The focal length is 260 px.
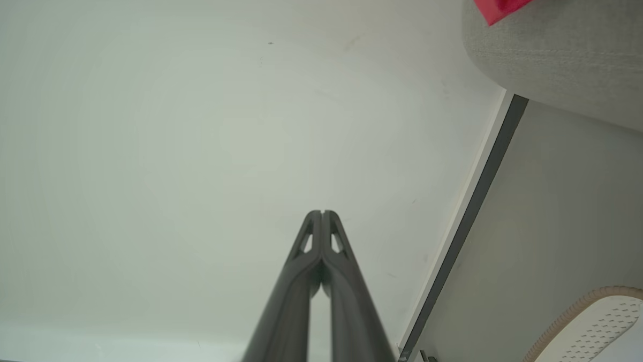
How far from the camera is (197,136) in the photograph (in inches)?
24.17

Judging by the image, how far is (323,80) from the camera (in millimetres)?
571

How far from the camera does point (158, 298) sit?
2.735ft

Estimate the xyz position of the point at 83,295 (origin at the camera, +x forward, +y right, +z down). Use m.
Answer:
(0.812, -0.782, 0.375)

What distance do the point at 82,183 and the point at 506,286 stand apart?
1.086m

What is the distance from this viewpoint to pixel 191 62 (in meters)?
0.547

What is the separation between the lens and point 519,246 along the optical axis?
581mm

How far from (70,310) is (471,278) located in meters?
1.317

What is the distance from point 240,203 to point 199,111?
0.791 feet

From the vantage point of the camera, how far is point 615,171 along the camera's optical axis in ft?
1.327

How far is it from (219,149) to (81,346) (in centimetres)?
103.7

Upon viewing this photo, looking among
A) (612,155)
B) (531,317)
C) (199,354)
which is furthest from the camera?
(199,354)

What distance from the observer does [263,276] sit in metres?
0.811

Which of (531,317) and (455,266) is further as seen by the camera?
(455,266)

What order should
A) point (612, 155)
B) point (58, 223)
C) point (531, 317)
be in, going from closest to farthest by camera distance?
point (612, 155) → point (531, 317) → point (58, 223)

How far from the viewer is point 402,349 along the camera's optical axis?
96.9 centimetres

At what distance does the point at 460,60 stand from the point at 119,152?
2.614ft

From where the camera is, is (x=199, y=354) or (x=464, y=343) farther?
(x=199, y=354)

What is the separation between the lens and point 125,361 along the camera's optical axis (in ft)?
3.224

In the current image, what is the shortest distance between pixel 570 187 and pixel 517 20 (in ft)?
1.404

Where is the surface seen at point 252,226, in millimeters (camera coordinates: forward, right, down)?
(729, -194, 129)

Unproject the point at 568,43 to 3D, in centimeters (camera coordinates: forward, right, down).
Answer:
(18.7, 18.1, -10.2)

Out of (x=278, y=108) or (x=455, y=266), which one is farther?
(x=455, y=266)
